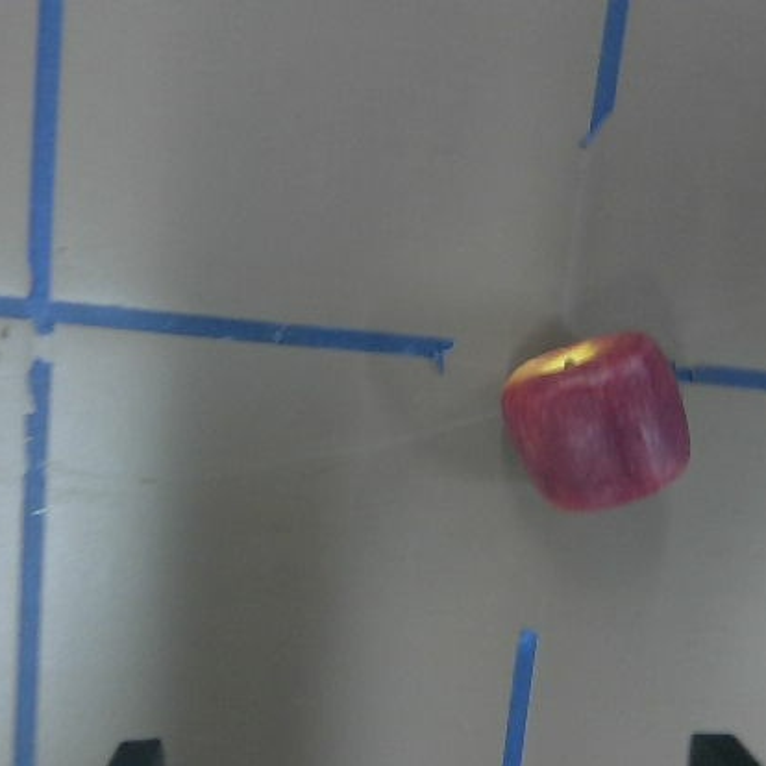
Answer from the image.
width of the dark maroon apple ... 7.0 cm
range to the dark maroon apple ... 35.0 cm
